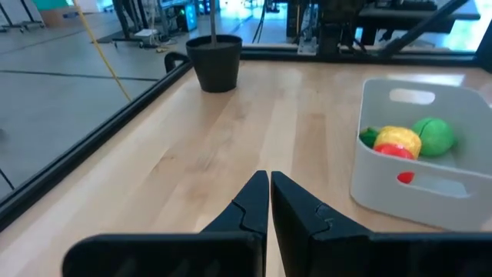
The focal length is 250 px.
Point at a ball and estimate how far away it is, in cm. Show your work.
Pixel: (433, 129)
Edges: (428, 118), (441, 155)
Span in the image = sqrt((441 - 428)**2 + (155 - 118)**2) = 39 px
True span ~ 5.1 cm
Distance from the camera = focal length * true span / span in the image = 250 * 5.1 / 39 = 32.7 cm
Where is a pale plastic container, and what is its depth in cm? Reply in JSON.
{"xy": [444, 200], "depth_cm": 23.6}
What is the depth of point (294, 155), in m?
0.361
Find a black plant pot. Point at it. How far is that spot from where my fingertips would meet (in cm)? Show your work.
Where the fingertips would meet: pixel (271, 184), depth ~ 11.0 cm
Black plant pot: pixel (214, 60), depth ~ 48.4 cm
Forward = object depth - fingertip depth = 48.4 - 11.0 = 37.4 cm
Right of the fingertips ~ -7.6 cm
Down from the fingertips ~ -17.6 cm
Total distance = sqrt(forward**2 + right**2 + down**2) = sqrt(37.4**2 + (-7.6)**2 + (-17.6)**2) = 42.0 cm
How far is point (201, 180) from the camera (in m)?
0.323
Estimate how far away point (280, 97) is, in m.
0.514
